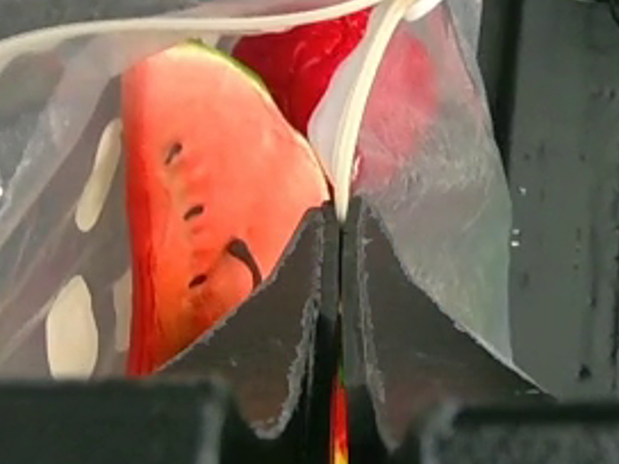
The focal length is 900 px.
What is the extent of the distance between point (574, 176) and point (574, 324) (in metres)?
0.069

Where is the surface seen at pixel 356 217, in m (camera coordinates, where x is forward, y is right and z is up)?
(0.135, 0.007, 0.002)

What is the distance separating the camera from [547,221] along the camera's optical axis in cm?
41.6

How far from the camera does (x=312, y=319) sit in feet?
0.322

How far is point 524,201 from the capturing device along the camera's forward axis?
41.6 cm

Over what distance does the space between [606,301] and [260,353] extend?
14.10 inches

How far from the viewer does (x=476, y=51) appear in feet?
1.391

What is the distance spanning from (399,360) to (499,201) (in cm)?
33.9

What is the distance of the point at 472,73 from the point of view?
42.1 centimetres

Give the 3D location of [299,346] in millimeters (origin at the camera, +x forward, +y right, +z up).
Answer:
(90, -1, -11)

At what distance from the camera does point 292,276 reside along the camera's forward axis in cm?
11.0

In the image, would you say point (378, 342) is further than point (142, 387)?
Yes

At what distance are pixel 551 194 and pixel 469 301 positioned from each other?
0.219ft

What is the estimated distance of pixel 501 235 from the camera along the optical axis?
41.1 centimetres

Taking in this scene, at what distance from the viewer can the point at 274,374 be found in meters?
0.082

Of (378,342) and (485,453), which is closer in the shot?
(485,453)
